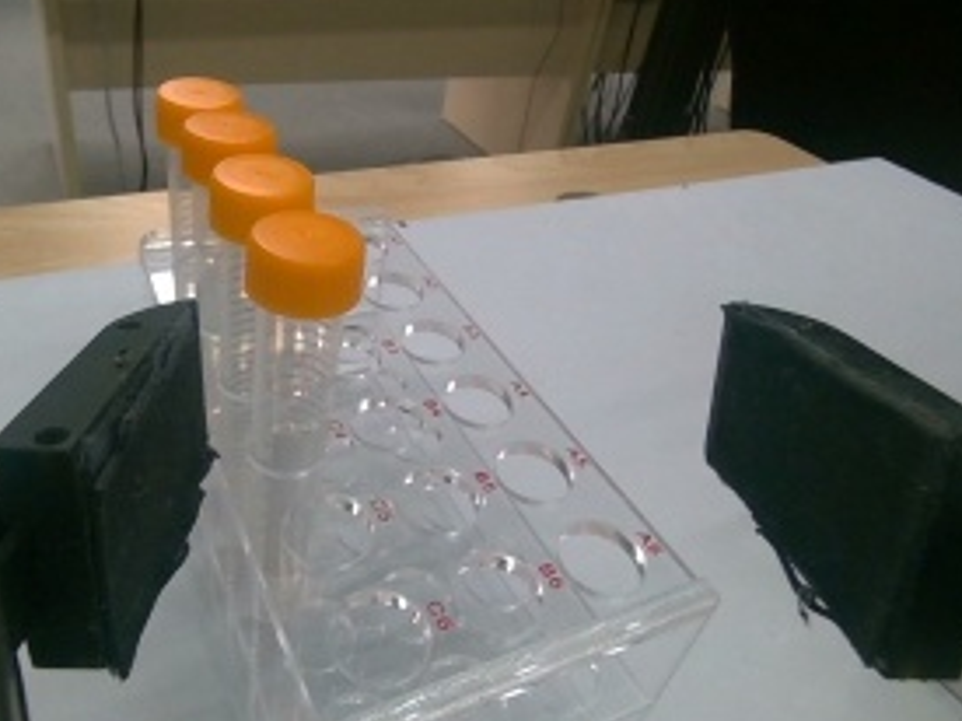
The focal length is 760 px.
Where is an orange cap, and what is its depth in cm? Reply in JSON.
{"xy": [306, 246], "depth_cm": 13.0}
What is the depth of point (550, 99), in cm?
178.5
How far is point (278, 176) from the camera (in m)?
0.150
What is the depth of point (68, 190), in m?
1.544
